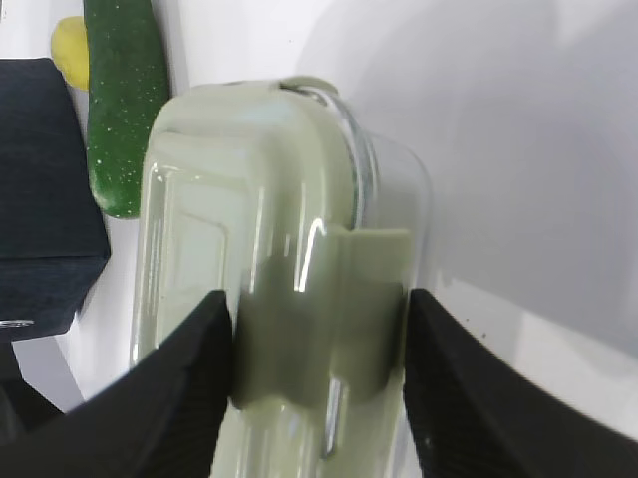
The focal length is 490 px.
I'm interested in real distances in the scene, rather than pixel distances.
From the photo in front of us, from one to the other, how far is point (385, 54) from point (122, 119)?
15.9 centimetres

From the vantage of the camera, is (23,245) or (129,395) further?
(23,245)

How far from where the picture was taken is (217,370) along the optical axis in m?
0.100

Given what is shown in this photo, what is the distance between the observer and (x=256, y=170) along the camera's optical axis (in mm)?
101

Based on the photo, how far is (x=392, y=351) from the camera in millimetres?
106

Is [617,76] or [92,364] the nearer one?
[617,76]

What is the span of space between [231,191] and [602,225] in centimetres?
8.6

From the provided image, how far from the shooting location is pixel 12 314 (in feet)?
1.155

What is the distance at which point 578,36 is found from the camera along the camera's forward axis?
119mm

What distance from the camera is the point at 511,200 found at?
131mm

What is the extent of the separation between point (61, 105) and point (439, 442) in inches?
17.20

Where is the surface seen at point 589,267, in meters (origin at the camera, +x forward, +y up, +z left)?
(0.117, -0.011, -0.064)

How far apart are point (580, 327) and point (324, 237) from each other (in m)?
0.071

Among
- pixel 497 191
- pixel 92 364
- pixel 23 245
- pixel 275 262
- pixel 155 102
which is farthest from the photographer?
pixel 92 364

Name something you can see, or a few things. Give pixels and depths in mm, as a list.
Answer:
- cucumber (125, 100): 264 mm
- box (239, 179): 107 mm

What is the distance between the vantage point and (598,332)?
11.5 centimetres

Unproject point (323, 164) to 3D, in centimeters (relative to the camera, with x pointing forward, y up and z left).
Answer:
(9.4, 1.1, 0.0)

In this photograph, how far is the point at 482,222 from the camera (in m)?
0.138
